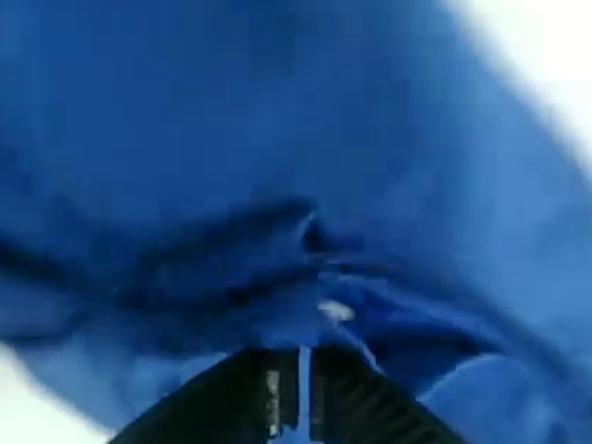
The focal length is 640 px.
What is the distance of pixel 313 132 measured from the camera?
119mm

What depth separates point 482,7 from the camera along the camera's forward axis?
4.68 inches

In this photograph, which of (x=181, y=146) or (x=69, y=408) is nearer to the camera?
(x=181, y=146)

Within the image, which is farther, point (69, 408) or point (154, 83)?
point (69, 408)

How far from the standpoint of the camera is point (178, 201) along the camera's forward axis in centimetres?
12.7

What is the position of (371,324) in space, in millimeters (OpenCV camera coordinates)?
(15, 21, 128)

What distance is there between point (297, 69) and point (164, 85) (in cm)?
2.5

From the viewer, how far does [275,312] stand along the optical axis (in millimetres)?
128

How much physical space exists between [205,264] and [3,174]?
4.2 cm

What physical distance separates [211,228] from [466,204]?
0.049 metres

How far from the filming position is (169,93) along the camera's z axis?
121 mm

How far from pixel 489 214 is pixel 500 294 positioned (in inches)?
0.64

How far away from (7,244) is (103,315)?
0.023m

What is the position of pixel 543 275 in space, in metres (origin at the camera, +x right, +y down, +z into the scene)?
(0.048, 0.010, 0.121)

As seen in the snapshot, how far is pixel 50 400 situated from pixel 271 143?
0.278 feet

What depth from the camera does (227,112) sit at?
0.120 meters

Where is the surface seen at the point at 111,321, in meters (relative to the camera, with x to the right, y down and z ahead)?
(-0.038, 0.021, 0.135)

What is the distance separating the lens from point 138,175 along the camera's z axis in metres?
0.126

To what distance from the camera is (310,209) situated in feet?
0.402

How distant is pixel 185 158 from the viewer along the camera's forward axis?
0.124 metres
